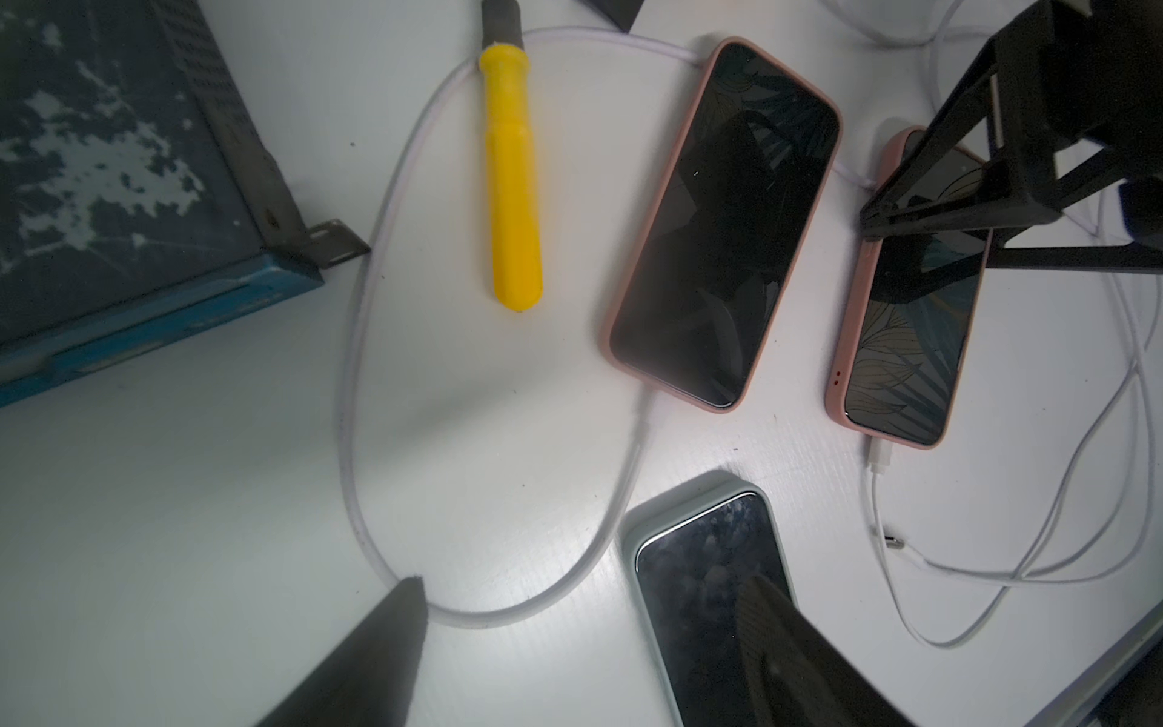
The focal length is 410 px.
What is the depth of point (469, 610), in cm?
17.0
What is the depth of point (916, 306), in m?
0.211
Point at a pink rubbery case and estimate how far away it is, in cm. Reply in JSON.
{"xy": [603, 339], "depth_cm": 17.6}
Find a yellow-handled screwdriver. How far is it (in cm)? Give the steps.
Position in the image: (503, 56)
Edge pixels: (486, 156), (533, 153)
Size in the image = sqrt((533 - 486)^2 + (156 - 153)^2) = 47 px
True size: about 1.8 cm
Depth = focal length * true size / size in the image = 410 * 1.8 / 47 = 15.7 cm
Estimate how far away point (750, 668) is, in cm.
8.9
